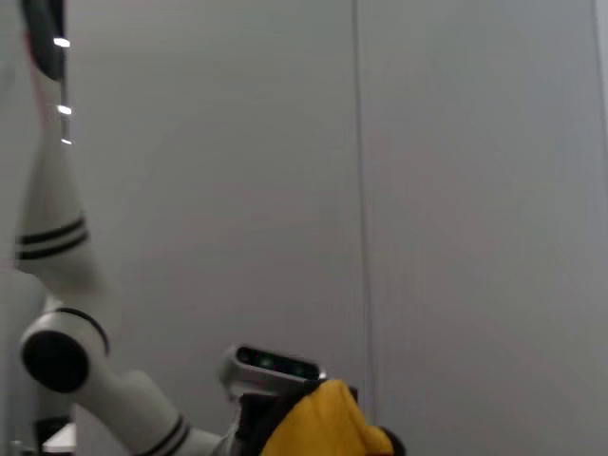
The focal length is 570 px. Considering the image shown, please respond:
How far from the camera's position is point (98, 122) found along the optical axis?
0.71m

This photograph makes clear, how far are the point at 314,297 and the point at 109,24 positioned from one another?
429mm

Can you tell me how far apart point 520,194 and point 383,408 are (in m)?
0.36

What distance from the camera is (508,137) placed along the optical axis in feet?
2.73

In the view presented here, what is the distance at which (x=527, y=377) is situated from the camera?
796 millimetres

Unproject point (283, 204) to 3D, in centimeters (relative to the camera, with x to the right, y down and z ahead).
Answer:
(-3.5, -3.2, 74.9)

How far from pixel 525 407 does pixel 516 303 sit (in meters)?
0.14

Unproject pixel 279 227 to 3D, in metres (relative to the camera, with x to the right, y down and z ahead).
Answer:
(-0.040, -0.002, 0.745)

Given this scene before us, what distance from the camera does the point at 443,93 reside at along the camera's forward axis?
2.667 feet

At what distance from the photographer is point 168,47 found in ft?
2.40

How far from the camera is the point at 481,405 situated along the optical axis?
0.78m

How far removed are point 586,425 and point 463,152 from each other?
0.41 meters

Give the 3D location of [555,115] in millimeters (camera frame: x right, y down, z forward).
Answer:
(359, -167, 852)

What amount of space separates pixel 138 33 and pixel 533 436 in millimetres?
739

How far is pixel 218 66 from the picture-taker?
0.74 meters

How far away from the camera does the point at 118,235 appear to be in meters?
0.70

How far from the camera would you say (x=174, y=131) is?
72.7cm

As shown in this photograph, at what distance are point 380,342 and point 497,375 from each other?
0.17 meters
